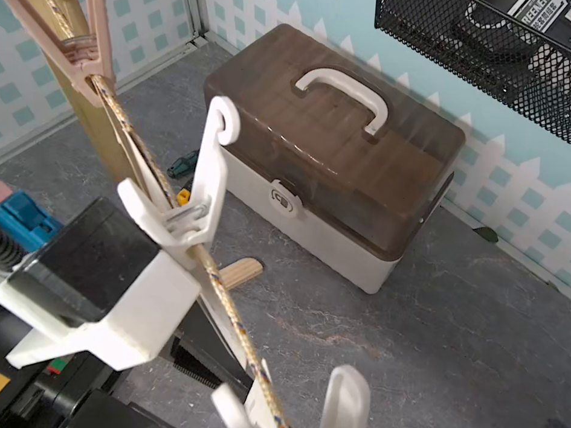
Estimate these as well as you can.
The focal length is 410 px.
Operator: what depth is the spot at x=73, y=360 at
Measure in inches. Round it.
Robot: The depth is 8 in.
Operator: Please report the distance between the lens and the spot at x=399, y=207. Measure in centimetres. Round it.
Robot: The spot at x=399, y=207 sits about 44 cm away.
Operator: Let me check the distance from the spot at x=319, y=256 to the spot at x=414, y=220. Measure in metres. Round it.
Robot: Approximately 0.20 m.
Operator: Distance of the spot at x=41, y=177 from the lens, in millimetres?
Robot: 731 mm, roughly.
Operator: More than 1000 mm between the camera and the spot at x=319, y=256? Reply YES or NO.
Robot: NO
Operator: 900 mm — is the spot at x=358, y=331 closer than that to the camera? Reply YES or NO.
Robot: YES
